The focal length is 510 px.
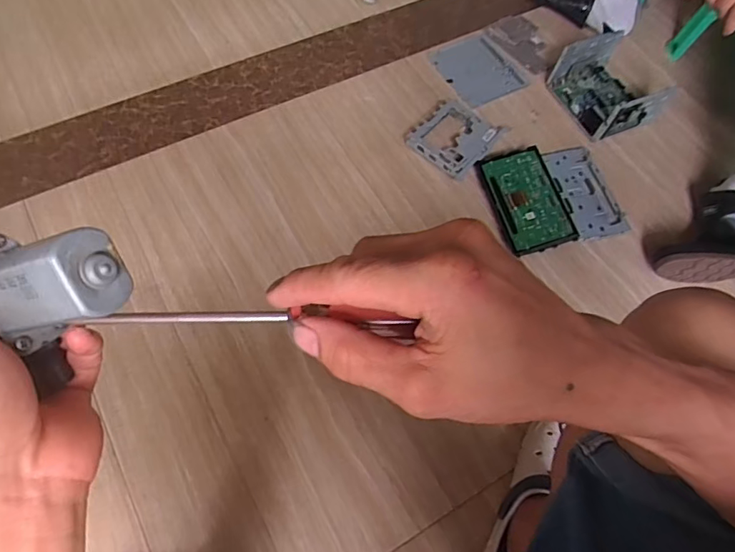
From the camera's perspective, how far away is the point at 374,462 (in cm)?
72.4

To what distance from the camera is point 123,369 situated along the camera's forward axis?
75.7 centimetres

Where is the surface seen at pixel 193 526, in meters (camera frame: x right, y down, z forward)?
(-0.233, 0.335, 0.675)

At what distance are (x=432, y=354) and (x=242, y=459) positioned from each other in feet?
1.966

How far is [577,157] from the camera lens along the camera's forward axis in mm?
927

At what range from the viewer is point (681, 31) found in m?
0.968

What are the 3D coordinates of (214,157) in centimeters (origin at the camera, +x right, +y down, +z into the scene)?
(-28.3, -22.0, 93.7)

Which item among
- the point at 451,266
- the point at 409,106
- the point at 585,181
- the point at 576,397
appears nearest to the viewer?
the point at 451,266

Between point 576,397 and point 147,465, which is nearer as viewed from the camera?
point 576,397

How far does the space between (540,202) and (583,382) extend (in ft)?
2.323

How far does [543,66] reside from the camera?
101.6 centimetres

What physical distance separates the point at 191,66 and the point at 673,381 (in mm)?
1056

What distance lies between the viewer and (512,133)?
957 millimetres

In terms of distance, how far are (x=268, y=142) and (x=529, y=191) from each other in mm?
485

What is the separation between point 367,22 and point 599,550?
3.474 feet

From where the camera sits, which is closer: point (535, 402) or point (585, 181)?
point (535, 402)

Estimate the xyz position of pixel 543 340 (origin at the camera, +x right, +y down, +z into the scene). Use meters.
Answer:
(0.072, 0.026, 0.207)

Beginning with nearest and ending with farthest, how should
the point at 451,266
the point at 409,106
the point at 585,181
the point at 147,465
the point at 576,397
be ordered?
the point at 451,266, the point at 576,397, the point at 147,465, the point at 585,181, the point at 409,106

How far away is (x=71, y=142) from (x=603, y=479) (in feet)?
3.265

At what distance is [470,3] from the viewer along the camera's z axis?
1.116 metres

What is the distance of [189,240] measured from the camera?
860 millimetres

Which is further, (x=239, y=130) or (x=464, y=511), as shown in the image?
(x=239, y=130)

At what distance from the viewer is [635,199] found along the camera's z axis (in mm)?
924
